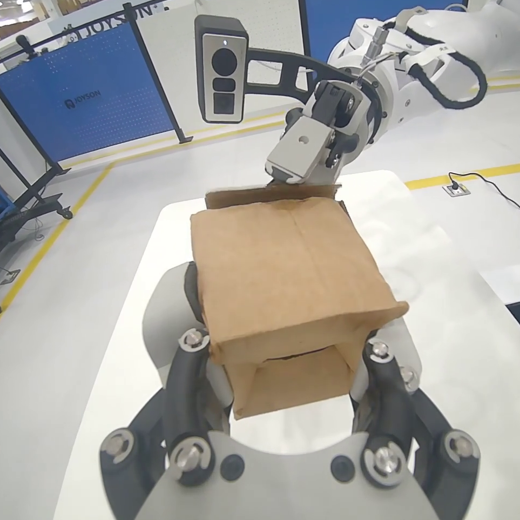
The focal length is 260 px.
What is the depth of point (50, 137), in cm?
259.1
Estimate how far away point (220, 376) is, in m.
0.089
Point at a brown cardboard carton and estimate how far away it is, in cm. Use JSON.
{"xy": [292, 290], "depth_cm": 9.3}
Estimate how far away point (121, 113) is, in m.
2.525
